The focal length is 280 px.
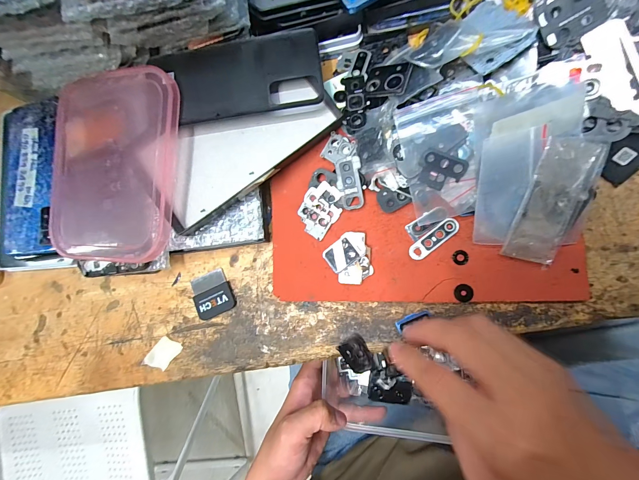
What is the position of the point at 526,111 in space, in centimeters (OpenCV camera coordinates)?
(14.2, -8.8, 19.2)

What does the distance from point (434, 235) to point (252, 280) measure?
16.9 cm

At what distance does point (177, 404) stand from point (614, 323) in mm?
1194

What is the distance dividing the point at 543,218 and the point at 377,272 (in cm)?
12.7

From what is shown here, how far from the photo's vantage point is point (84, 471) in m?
0.585

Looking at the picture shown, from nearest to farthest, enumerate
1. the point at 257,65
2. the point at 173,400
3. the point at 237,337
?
1. the point at 257,65
2. the point at 237,337
3. the point at 173,400

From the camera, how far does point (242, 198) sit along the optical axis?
0.251 meters

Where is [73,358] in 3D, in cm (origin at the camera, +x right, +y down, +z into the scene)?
(-25.3, 12.2, 28.8)

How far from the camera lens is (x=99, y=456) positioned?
22.68 inches

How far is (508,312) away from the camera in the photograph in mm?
227

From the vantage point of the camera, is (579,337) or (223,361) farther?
(579,337)

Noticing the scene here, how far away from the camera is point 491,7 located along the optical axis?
0.223m

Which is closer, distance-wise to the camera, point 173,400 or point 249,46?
point 249,46

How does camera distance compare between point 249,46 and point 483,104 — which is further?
point 249,46

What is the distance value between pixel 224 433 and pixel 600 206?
1.144m

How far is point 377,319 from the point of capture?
0.803 ft

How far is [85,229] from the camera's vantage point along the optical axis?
0.809 ft

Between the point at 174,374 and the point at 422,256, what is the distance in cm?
25.7

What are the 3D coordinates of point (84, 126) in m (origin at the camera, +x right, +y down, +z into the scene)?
(-0.215, -0.104, 0.257)

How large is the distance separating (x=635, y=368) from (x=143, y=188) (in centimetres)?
54.1

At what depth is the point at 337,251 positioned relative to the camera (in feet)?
0.802

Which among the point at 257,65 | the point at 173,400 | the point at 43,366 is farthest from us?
the point at 173,400

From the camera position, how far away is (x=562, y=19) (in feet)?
0.626
